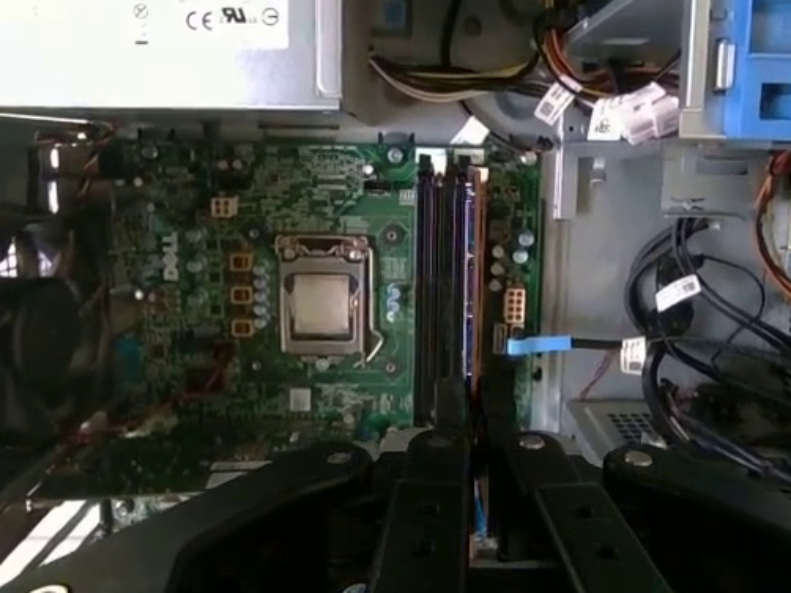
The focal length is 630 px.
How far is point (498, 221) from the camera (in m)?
0.336
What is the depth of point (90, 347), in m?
0.278
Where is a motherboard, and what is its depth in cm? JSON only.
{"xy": [303, 286], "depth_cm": 34.0}
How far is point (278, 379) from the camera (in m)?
0.352
